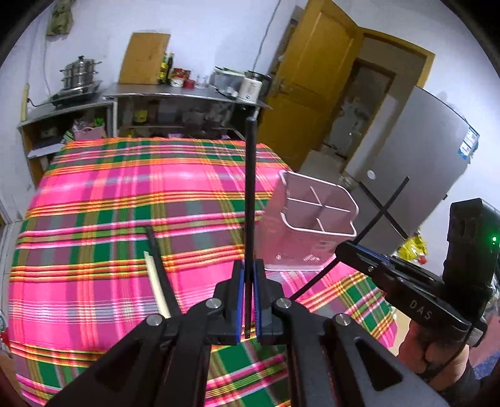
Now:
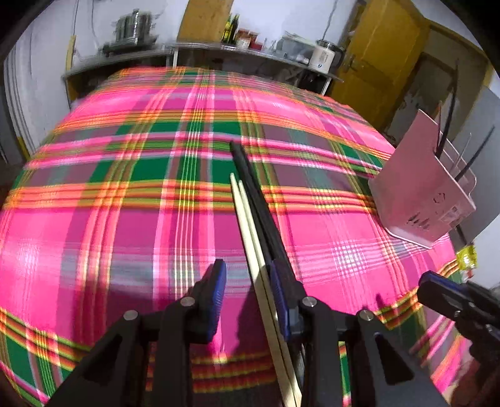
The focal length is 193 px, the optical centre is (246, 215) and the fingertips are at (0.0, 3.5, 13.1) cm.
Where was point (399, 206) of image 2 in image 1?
[267, 251]
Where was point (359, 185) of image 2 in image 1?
[241, 236]
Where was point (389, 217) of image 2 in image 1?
[262, 258]
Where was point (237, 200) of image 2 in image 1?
[149, 268]
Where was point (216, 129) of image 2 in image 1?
[136, 214]
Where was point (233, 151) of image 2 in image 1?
[147, 233]
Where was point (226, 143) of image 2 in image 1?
[142, 227]
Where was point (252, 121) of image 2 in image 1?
[160, 202]
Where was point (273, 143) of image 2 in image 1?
[173, 220]
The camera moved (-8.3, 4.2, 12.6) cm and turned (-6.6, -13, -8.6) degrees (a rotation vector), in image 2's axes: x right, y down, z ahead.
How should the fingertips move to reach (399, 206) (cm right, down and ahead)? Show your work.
In image 1: (267, 251)
Lens distortion: too large to triangulate
Depth by eye: about 17.2 cm
Right of the camera: about 17.9 cm
Down from the camera: about -1.0 cm
Offset = (right, down, depth) - fingertips = (17.9, -1.0, 17.2) - (0.0, 3.5, 13.1) = (17.9, -4.5, 4.1) cm
Between the fingers? no
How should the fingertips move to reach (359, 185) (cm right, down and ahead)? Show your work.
In image 1: (241, 236)
Lens distortion: too large to triangulate
Depth by eye: about 22.5 cm
Right of the camera: about 15.2 cm
Down from the camera: about -4.0 cm
Offset = (right, down, depth) - fingertips = (15.2, -4.0, 22.5) - (0.0, 3.5, 13.1) = (15.2, -7.5, 9.4) cm
Between the fingers? no
